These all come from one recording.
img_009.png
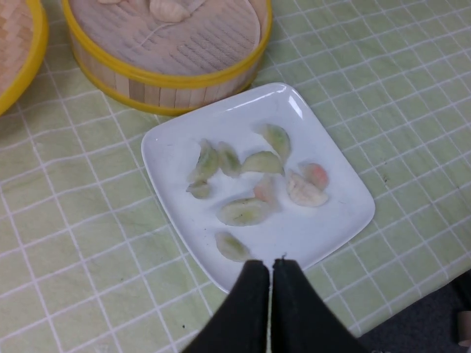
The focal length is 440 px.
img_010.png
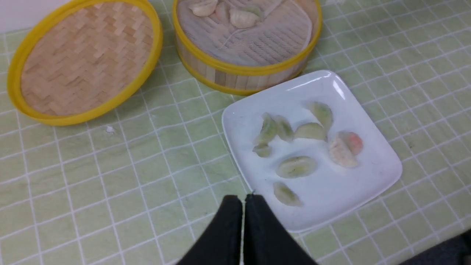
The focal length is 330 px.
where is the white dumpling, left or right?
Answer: right
